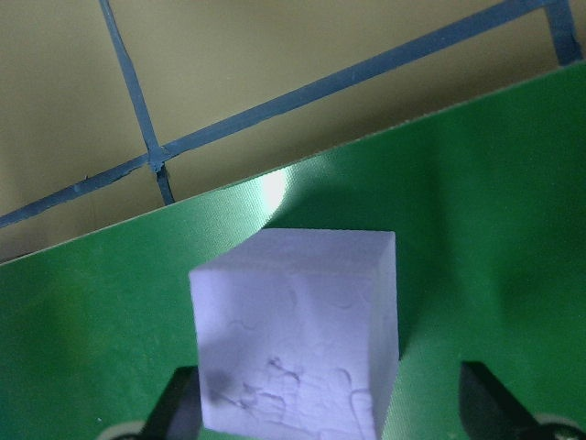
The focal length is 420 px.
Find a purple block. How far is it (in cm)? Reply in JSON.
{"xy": [296, 307], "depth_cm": 13.0}
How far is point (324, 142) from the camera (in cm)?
24.3
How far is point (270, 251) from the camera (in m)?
0.154
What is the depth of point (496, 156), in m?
0.157
